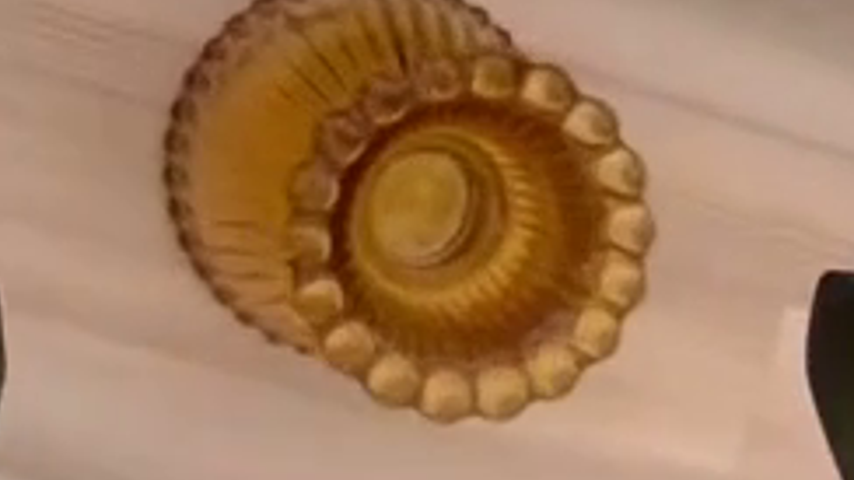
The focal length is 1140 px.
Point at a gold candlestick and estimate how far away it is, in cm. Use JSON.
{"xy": [404, 176], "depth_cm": 12.4}
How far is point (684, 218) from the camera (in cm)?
20.9
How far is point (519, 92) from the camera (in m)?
0.116
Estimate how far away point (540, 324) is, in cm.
12.0
